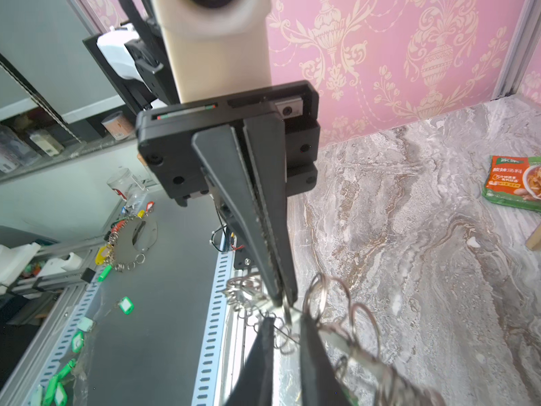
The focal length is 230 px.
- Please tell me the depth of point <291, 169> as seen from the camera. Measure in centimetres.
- Maybe 16.1 centimetres.
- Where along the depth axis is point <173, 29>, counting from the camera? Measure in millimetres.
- That's 80 millimetres.
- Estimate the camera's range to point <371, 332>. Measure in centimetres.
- Roughly 36.2 centimetres.
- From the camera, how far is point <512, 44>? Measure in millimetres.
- Point <512, 44> sits about 544 millimetres away.
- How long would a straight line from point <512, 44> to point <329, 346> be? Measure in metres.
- Close to 0.832 metres.
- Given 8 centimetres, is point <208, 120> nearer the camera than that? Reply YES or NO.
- NO
